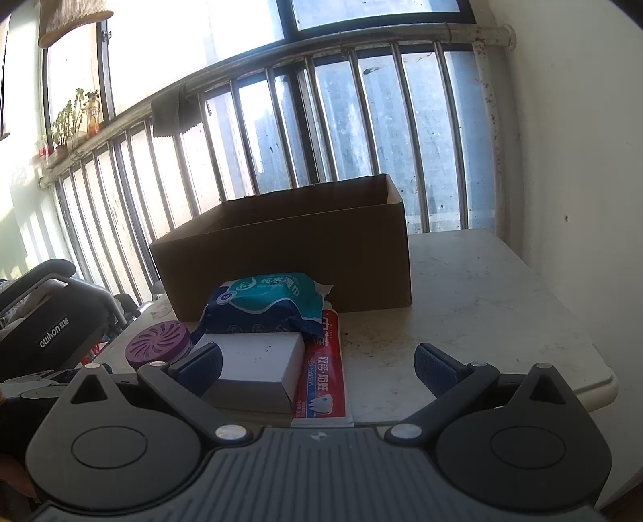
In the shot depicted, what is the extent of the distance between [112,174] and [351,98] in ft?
3.10

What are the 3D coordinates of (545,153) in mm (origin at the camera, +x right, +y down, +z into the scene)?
(540, -278, 528)

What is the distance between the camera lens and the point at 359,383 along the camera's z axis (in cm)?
20.8

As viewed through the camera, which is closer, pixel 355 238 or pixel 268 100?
pixel 355 238

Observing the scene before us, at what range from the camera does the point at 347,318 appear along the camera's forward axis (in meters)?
0.29

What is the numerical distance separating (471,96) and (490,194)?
282mm

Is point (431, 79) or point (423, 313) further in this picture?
point (431, 79)

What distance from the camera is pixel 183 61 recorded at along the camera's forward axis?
77.6cm

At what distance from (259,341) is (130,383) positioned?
0.506 ft

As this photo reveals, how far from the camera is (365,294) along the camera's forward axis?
0.29 meters

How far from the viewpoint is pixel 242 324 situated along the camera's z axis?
9.54 inches

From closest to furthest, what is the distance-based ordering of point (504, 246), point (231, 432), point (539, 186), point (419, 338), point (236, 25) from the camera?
point (231, 432) → point (419, 338) → point (504, 246) → point (539, 186) → point (236, 25)

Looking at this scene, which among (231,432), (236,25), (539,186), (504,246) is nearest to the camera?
(231,432)

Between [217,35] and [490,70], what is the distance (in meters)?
0.84

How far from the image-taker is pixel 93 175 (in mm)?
947

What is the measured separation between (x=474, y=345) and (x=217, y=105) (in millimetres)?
896

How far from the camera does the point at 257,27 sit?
689 millimetres

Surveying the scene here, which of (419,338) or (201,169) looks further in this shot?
(201,169)

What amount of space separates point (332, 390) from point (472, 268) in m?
0.24

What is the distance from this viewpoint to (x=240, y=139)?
2.594ft

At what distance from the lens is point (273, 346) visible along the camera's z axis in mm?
213

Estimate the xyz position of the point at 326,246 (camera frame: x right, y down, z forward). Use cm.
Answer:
(0.5, -2.1, 27.1)

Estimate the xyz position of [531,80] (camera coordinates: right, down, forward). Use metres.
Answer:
(0.509, -0.456, 0.475)
